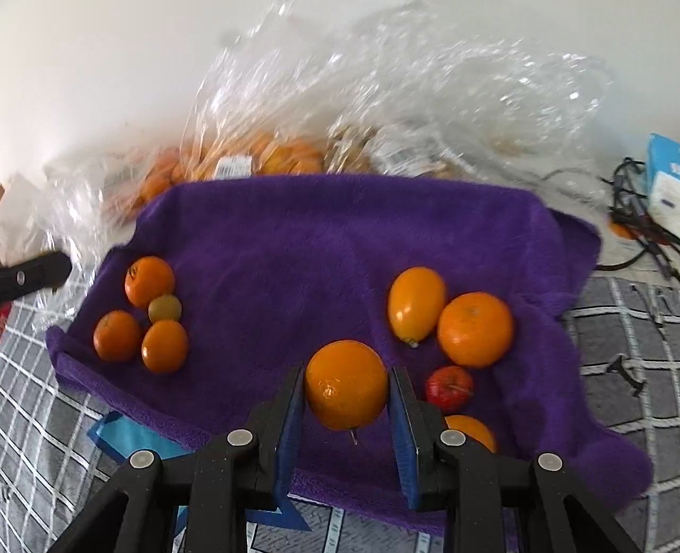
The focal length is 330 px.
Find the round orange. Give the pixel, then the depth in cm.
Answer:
[346,383], 10.4 cm

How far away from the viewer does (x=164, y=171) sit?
0.35 meters

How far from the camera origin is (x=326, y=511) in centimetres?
12.8

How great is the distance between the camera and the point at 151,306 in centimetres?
20.7

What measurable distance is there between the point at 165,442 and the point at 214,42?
16.16 inches

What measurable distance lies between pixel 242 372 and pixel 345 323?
0.07 meters

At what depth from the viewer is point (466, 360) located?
14.8 centimetres

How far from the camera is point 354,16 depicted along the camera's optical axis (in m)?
0.26

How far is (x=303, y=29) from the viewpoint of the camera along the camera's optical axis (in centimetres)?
24.9

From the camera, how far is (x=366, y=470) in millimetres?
135

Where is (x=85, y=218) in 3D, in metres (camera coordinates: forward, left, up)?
(0.295, 0.298, 0.073)

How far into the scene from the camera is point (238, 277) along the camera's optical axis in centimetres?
23.6

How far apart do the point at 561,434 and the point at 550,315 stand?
6.0 cm

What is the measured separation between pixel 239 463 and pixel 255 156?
29.3cm

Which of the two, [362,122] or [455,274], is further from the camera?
[362,122]

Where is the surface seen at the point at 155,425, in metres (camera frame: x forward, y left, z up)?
(0.138, 0.097, -0.076)

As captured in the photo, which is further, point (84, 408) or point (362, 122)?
point (362, 122)
